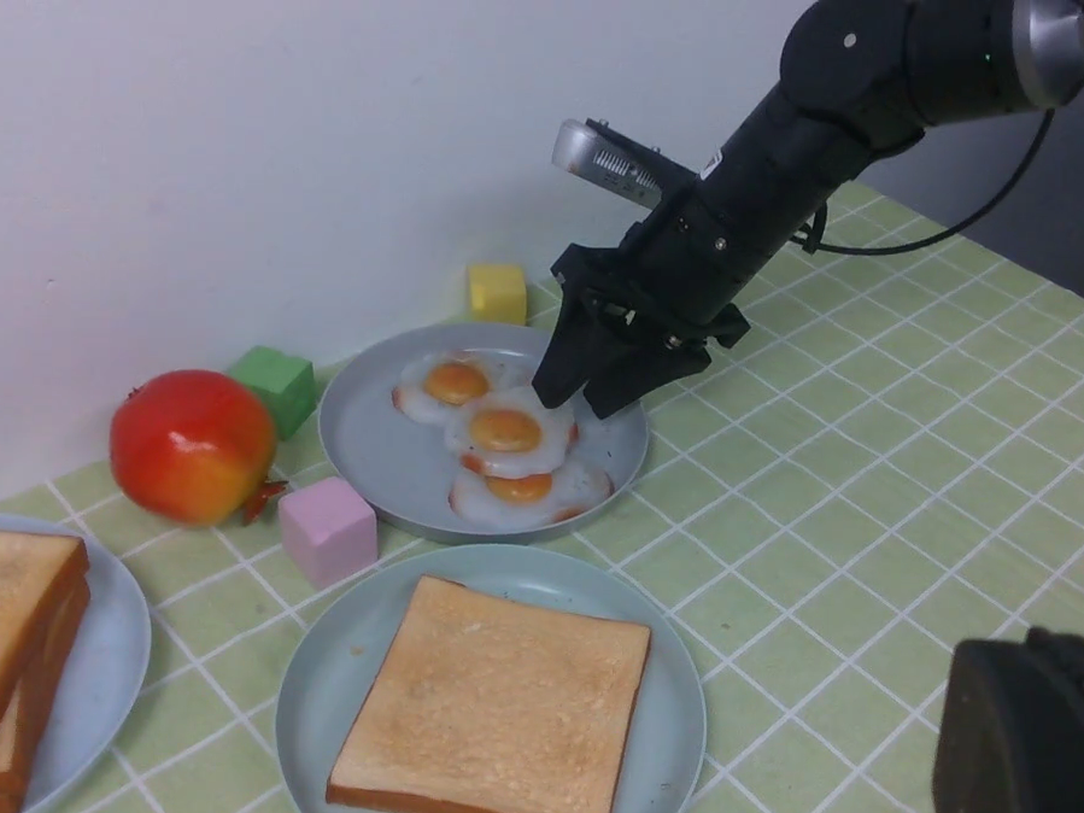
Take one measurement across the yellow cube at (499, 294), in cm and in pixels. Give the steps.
Real size: about 4.0 cm
Edge pixels: (467, 294), (527, 294)
Apparent size = 527 - 467 = 60 px
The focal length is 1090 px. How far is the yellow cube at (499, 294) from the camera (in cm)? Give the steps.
Depth = focal length * real size / apparent size = 1090 * 4.0 / 60 = 72.7 cm
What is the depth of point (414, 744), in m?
0.459
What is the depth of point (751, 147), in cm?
52.1
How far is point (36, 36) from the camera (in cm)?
46.8
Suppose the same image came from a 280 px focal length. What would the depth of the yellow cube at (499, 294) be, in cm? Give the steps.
Depth = focal length * real size / apparent size = 280 * 4.0 / 60 = 18.7 cm
